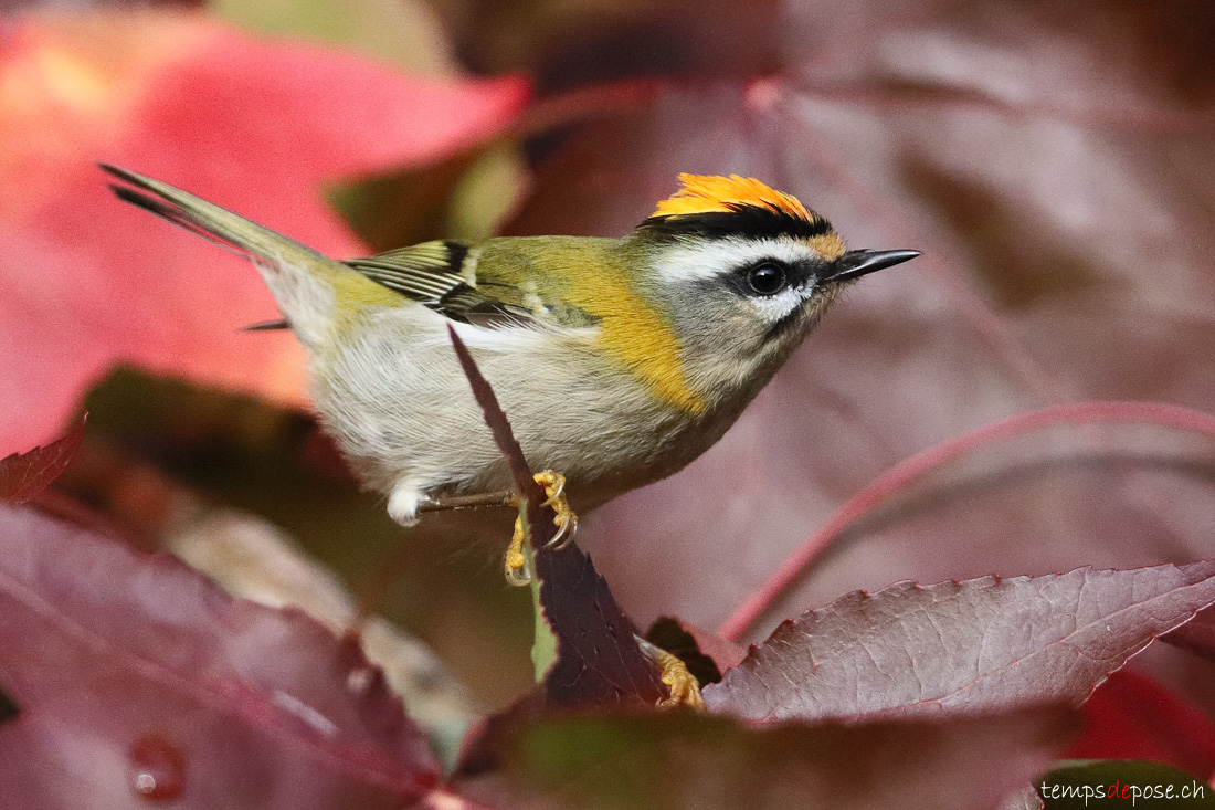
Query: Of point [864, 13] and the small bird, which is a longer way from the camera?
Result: Point [864, 13].
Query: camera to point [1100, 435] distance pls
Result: Roughly 210 millimetres.
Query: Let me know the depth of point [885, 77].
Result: Roughly 210 millimetres.
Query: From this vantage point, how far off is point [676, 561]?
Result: Roughly 204 millimetres.
